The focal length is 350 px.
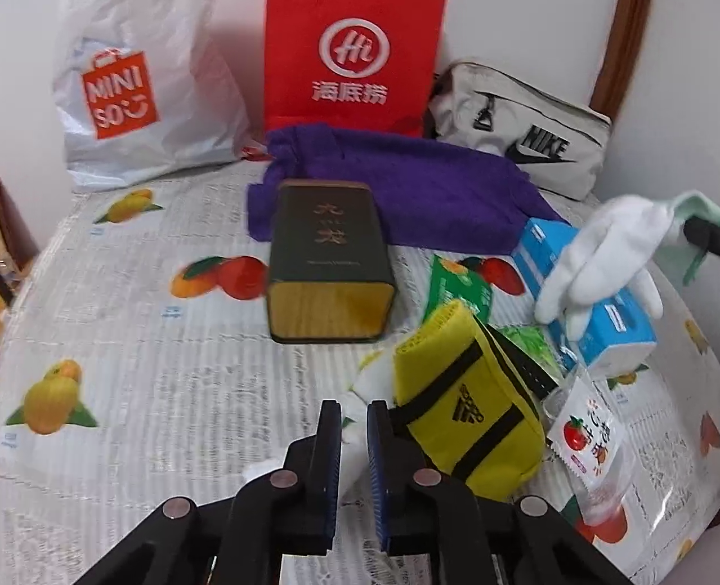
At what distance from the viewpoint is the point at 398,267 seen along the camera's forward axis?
308 millimetres

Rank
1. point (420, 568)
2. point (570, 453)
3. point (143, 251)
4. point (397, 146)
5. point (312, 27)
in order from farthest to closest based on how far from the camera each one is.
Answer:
1. point (397, 146)
2. point (312, 27)
3. point (143, 251)
4. point (570, 453)
5. point (420, 568)

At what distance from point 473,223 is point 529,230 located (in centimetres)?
5.9

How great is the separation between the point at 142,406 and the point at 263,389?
0.275 feet

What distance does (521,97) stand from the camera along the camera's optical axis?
0.440m

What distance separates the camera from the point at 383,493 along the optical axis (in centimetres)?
7.1

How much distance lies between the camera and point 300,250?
211 mm

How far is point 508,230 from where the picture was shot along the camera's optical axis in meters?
0.326

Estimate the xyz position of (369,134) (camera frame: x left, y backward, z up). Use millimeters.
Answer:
(-14, -448, 221)

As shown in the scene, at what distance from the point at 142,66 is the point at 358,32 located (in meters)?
0.257

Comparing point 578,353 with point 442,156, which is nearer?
point 578,353

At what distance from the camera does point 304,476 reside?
80mm

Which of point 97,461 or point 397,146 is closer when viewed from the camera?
point 97,461

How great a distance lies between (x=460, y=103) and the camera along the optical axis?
18.41 inches

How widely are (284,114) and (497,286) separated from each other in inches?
13.83

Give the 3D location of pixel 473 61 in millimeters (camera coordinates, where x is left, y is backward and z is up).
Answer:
(-176, -430, 363)

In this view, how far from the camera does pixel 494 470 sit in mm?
158

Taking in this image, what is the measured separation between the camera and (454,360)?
172 millimetres

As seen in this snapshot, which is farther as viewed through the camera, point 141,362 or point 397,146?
point 397,146

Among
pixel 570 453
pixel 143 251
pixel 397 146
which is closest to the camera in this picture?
pixel 570 453

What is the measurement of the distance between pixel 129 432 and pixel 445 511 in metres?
0.199

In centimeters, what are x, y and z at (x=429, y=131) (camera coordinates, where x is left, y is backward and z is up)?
(-11.8, -53.6, 27.5)

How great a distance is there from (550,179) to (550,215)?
0.563 ft
